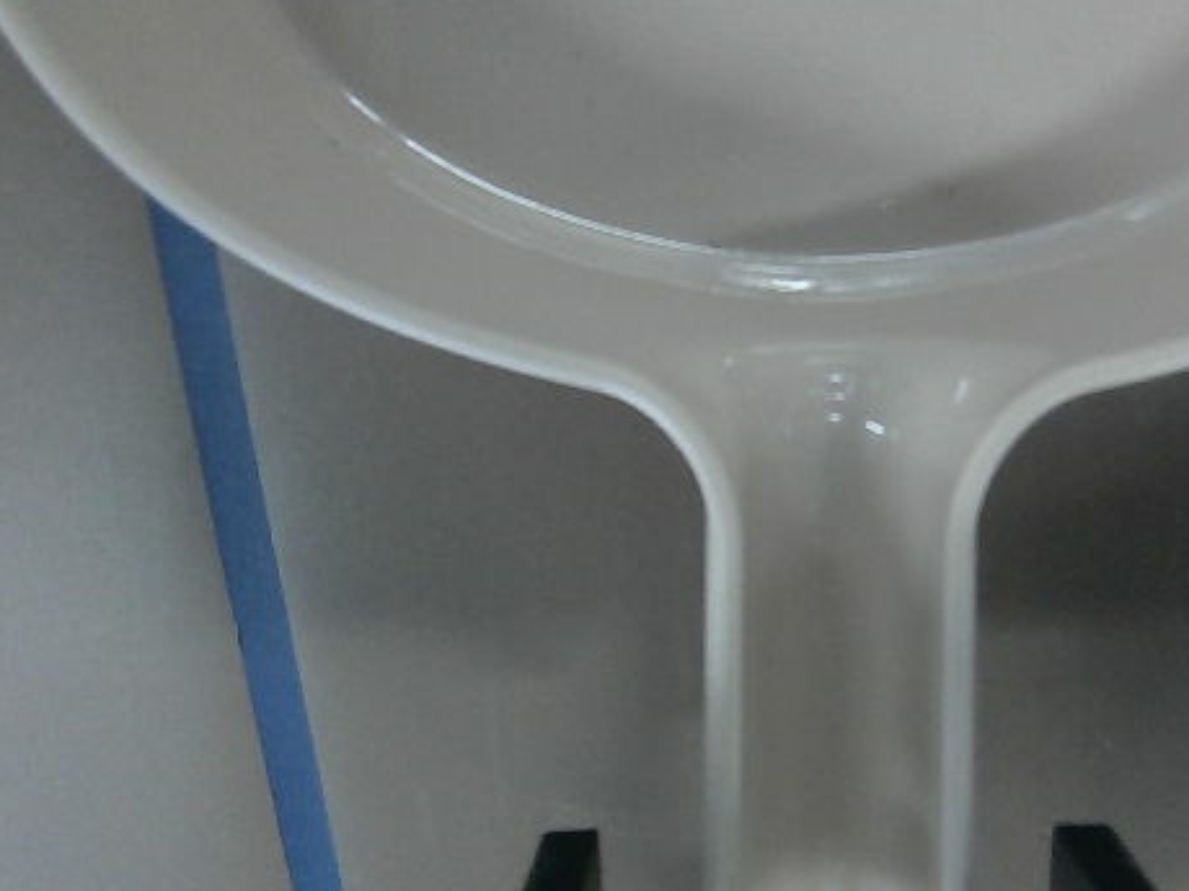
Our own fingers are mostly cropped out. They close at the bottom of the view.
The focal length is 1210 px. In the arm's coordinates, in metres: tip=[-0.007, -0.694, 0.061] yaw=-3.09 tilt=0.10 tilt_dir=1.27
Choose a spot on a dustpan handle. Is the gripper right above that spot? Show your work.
Dustpan handle: at (836, 719)
Spot straight below the gripper: (828, 861)
Offset right in the image ≈ 0.001 m
Offset up in the image ≈ 0.018 m
Image right, in the arm's axes = (cos(yaw), sin(yaw)) = (cos(-3.09), sin(-3.09)) = (-0.999, -0.052)
Image up, in the arm's axes = (-sin(yaw), cos(yaw)) = (0.052, -0.999)
Move = offset right * image right + offset up * image up = 0.001 * (-0.999, -0.052) + 0.018 * (0.052, -0.999) = (0.000, -0.018) m
New position = tip + move = (-0.007, -0.694) + (0.000, -0.018) = (-0.007, -0.712) m
Distance to move = sqrt(0.000^2 + (-0.018)^2) = 0.018 m
Lined up (within 0.02 m)? 0.018 < 0.02, so yes
